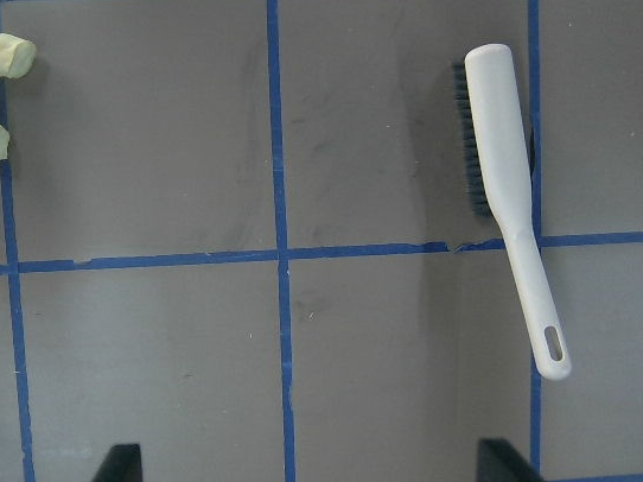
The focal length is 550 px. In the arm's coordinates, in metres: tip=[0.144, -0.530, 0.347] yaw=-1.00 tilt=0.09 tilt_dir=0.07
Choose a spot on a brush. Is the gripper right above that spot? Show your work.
Brush: pixel (498, 179)
Spot straight below the gripper: (265, 310)
Offset right in the picture: about 0.193 m
Offset up in the picture: about 0.110 m
Picture right, in the arm's axes = (cos(yaw), sin(yaw)) = (cos(-1.00), sin(-1.00)) = (0.540, -0.841)
Picture up, in the arm's axes = (-sin(yaw), cos(yaw)) = (0.841, 0.540)
Move = offset right * picture right + offset up * picture up = 0.193 * (0.540, -0.841) + 0.110 * (0.841, 0.540) = (0.197, -0.103) m
Target = tip + move = (0.144, -0.530) + (0.197, -0.103) = (0.341, -0.633) m
Length of the move = sqrt(0.197^2 + (-0.103)^2) = 0.222 m
Lined up (within 0.02 m)? 0.222 >= 0.02, so no
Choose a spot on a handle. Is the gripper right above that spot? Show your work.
Handle: pixel (543, 328)
Spot straight below the gripper: (265, 310)
Offset right in the picture: about 0.223 m
Offset up in the picture: about -0.011 m
Picture right, in the arm's axes = (cos(yaw), sin(yaw)) = (cos(-1.00), sin(-1.00)) = (0.540, -0.841)
Picture up, in the arm's axes = (-sin(yaw), cos(yaw)) = (0.841, 0.540)
Move = offset right * picture right + offset up * picture up = 0.223 * (0.540, -0.841) + (-0.011) * (0.841, 0.540) = (0.111, -0.193) m
Target = tip + move = (0.144, -0.530) + (0.111, -0.193) = (0.255, -0.723) m
Length of the move = sqrt(0.111^2 + (-0.193)^2) = 0.223 m
Lined up (within 0.02 m)? 0.223 >= 0.02, so no
